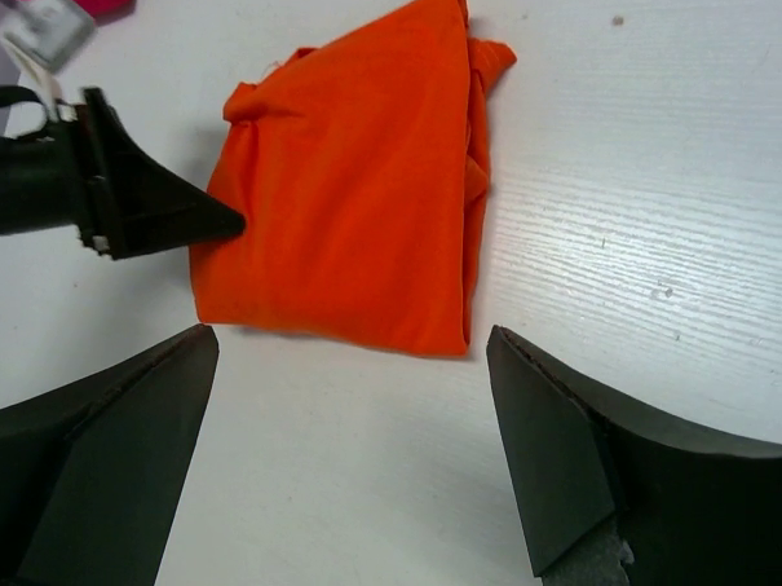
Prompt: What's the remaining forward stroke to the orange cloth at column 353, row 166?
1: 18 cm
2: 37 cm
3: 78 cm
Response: 1: 18 cm

